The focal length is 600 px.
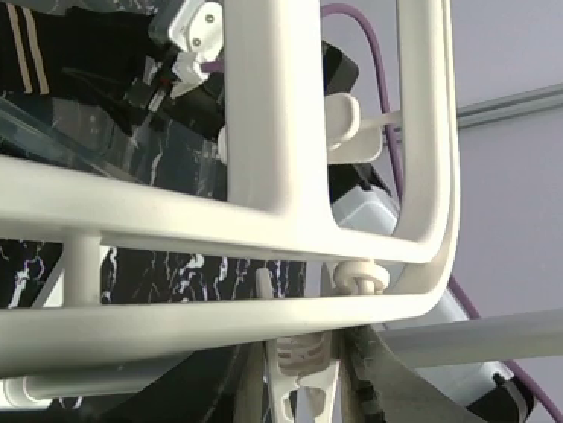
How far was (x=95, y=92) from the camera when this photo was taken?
1.841 ft

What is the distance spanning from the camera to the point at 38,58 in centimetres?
54.9

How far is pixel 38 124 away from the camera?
0.544 metres

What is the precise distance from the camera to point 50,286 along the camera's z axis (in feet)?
1.661

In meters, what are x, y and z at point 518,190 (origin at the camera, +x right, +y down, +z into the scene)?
(0.357, -0.031, 0.880)

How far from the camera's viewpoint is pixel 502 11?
0.785 meters

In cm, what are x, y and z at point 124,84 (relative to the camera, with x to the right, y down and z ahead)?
(-13.4, -10.8, 52.2)

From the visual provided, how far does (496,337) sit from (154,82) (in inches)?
13.24

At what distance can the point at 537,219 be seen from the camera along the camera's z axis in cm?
84.9

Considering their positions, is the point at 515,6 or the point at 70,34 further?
the point at 515,6

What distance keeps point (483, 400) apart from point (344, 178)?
0.619 feet

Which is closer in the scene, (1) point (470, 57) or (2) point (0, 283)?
(2) point (0, 283)

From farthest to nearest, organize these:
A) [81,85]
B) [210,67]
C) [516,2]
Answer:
[516,2] > [81,85] > [210,67]

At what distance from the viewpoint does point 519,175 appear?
0.887m

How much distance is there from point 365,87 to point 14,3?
559 mm

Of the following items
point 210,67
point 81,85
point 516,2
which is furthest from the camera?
point 516,2

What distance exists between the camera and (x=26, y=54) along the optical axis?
539mm

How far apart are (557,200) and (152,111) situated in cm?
62.3

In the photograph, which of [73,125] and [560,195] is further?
[560,195]

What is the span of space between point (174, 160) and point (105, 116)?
0.344 feet

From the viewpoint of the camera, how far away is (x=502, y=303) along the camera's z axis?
0.829 meters

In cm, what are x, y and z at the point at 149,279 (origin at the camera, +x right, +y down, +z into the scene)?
(-13.8, 7.2, 63.1)

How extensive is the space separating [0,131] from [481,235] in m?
0.662
